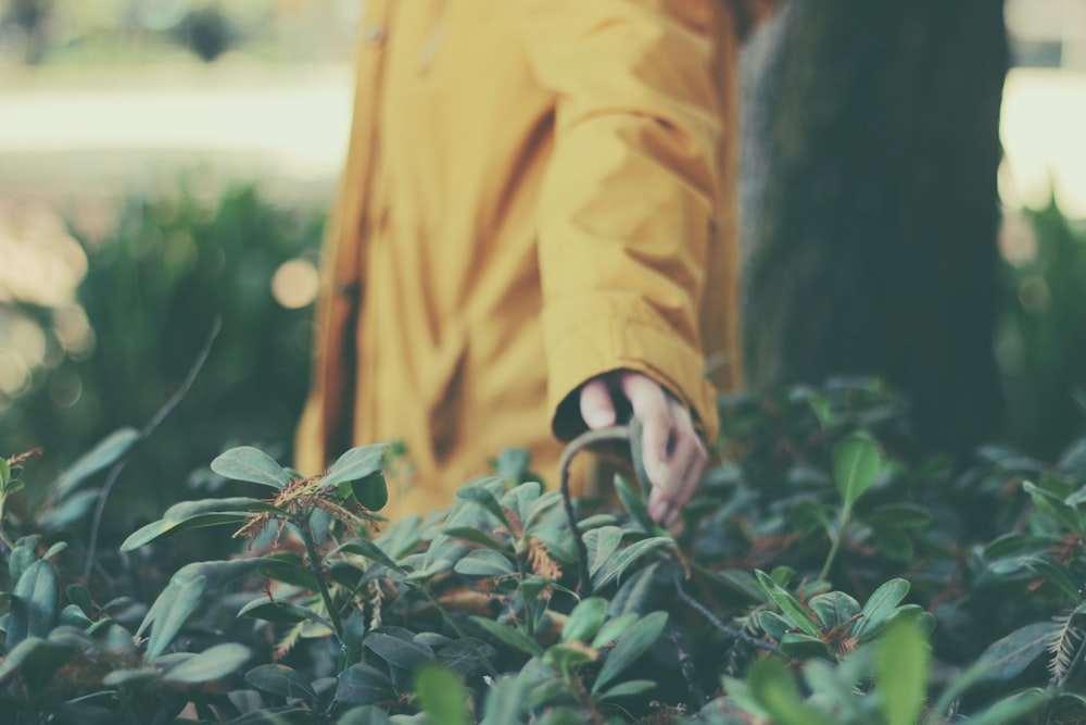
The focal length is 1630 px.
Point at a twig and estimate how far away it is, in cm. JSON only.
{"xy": [143, 437], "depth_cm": 127.9}
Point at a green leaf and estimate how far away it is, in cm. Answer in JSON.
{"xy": [197, 517], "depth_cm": 102.6}
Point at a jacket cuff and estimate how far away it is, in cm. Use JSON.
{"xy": [617, 351], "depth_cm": 131.2}
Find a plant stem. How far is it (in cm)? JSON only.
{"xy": [569, 499], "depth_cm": 109.3}
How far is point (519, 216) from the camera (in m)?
1.741
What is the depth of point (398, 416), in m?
1.883
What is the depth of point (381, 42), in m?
1.955
